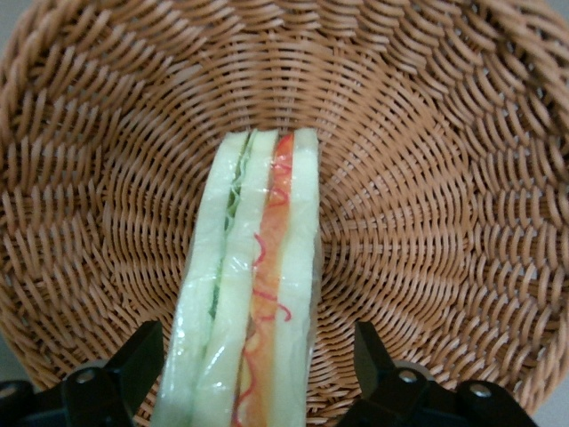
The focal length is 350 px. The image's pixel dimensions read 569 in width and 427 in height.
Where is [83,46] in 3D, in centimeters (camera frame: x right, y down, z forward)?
(-9.1, -7.6, 15.2)

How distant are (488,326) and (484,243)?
46 millimetres

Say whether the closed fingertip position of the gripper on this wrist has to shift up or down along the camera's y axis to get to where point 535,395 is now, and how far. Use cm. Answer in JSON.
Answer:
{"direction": "down", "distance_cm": 3.2}

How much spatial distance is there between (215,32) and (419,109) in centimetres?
11.1

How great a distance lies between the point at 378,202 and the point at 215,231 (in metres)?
0.094

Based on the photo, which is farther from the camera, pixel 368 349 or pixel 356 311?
pixel 356 311

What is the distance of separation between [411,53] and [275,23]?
68 mm

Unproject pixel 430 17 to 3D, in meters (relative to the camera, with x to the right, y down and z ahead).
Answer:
(0.062, -0.086, 0.147)

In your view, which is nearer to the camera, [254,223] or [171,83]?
[254,223]

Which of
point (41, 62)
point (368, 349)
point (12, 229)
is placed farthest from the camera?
point (12, 229)

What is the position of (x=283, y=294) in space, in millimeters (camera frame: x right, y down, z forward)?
(-1, 28, 128)

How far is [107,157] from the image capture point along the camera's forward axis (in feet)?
0.646

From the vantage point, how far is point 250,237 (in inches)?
5.45

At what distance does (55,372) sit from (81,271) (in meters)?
0.054

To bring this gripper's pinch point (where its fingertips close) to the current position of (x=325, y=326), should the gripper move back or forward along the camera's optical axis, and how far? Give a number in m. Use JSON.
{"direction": "forward", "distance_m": 0.048}

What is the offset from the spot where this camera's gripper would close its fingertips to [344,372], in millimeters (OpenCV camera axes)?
(48, 45, 53)

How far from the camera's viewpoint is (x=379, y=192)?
7.46 inches

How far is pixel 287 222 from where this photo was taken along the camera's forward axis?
0.141 metres

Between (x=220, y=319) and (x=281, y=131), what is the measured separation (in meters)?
0.104

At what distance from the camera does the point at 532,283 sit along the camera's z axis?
169 mm

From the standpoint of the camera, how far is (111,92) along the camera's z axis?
0.176 meters

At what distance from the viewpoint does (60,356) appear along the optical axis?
19.0cm

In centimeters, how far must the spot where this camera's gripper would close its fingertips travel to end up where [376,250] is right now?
7.9

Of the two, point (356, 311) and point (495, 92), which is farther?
point (356, 311)

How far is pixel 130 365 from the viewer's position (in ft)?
0.387

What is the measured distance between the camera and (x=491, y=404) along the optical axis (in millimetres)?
92

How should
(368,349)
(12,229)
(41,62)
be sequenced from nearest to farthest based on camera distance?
(368,349) < (41,62) < (12,229)
